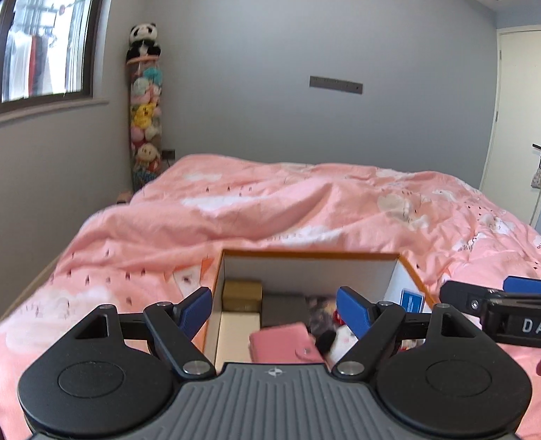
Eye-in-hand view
(1) Guess how far the point at (x=360, y=18) is from the lens. Round it.
Solution: Approximately 5 feet.
(2) Of the two, the point at (x=401, y=129) and the point at (x=256, y=376), which one is farther back?
Solution: The point at (x=401, y=129) is further.
(3) Camera-to-point at (x=63, y=298) range? Round it.
Solution: Around 1 foot.
(4) For the point at (x=400, y=148) and the point at (x=362, y=40), whose distance to the camera is larger?
Solution: The point at (x=400, y=148), I'd say.
(5) Is the point at (x=106, y=377) more distant from the camera than 0.3 feet? (Y/N)
Solution: N
(6) Quick check: how far is the point at (x=256, y=376) from the point at (x=401, y=129)? Round it.
Solution: ~7 feet
